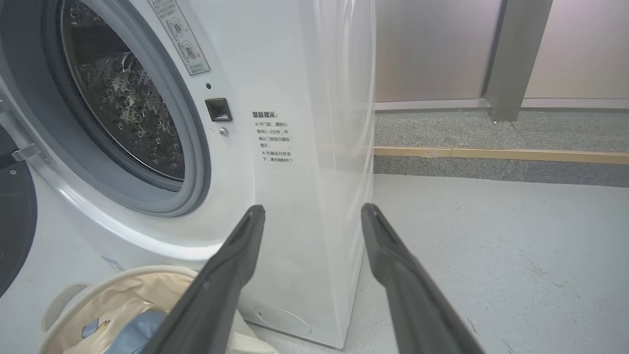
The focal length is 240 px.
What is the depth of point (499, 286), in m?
0.530
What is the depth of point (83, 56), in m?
0.392
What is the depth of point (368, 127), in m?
0.515
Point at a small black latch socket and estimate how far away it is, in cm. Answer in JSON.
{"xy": [218, 108], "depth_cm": 23.7}
